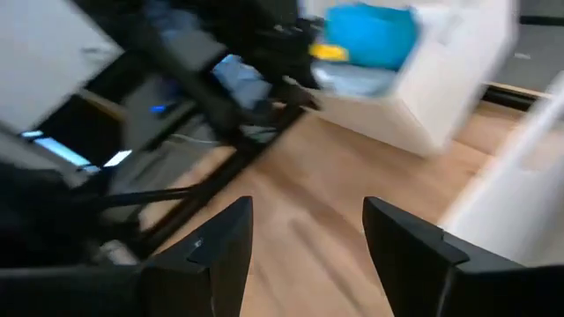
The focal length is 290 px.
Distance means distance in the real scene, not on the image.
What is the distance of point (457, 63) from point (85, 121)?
3.99 metres

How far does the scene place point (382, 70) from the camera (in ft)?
1.59

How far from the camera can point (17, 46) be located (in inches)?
110.30

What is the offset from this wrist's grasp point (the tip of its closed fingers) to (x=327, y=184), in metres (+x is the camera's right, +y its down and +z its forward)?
(0.071, 0.031, 0.471)

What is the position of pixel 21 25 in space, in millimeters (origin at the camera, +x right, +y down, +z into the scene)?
(-2561, -1296, 2753)

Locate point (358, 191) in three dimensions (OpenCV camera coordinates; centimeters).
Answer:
(13.2, 5.8, 53.2)

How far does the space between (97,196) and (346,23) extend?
618 mm

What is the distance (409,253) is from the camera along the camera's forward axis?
2.96 inches

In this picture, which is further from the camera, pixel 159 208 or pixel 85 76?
pixel 85 76

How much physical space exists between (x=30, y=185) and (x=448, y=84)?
0.74m

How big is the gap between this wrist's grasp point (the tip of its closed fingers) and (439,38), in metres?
0.34

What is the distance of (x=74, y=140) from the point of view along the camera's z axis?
11.177 feet

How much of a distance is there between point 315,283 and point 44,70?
12.447ft

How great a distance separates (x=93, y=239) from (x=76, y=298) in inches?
29.50

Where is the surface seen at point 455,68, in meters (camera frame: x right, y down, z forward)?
(0.233, -0.127, 0.395)

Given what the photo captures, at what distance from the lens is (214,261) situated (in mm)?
62

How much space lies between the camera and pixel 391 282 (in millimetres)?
86

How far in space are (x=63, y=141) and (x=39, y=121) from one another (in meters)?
0.31

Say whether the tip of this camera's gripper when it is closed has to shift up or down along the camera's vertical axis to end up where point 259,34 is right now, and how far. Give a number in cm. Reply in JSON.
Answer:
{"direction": "up", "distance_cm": 16.6}

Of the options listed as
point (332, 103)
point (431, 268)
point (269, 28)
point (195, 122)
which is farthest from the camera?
point (195, 122)

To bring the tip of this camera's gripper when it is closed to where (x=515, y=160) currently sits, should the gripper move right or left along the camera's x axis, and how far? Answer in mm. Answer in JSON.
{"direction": "right", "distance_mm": 168}

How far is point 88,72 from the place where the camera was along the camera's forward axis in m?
3.18

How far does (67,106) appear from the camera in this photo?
3227 mm

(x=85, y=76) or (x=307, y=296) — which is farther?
(x=85, y=76)

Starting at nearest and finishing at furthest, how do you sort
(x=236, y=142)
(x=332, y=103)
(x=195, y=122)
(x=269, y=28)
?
(x=269, y=28)
(x=332, y=103)
(x=236, y=142)
(x=195, y=122)

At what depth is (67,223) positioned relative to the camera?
592 millimetres

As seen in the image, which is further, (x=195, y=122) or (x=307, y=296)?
(x=195, y=122)
